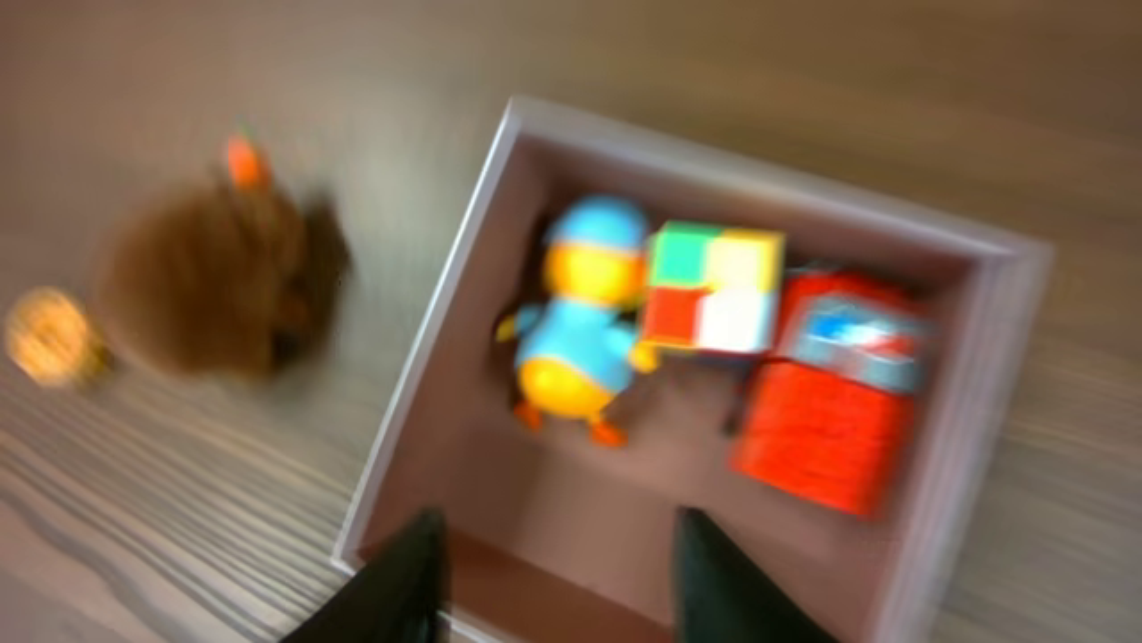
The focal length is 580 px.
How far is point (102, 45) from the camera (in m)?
0.411
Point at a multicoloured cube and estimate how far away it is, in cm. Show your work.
Pixel: (716, 265)
Edges: (650, 282), (776, 296)
Apparent size = sqrt((776 - 650)^2 + (296 - 282)^2) = 127 px
Actual size: about 5.3 cm
Distance = focal length * actual size / apparent size = 580 * 5.3 / 127 = 24.2 cm
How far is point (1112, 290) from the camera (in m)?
0.265
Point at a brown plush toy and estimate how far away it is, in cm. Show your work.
Pixel: (197, 302)
Edges: (122, 358), (302, 218)
Apparent size = sqrt((302 - 122)^2 + (358 - 218)^2) = 228 px
Actual size: about 11.1 cm
Distance = focal length * actual size / apparent size = 580 * 11.1 / 228 = 28.2 cm
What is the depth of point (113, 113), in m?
0.399
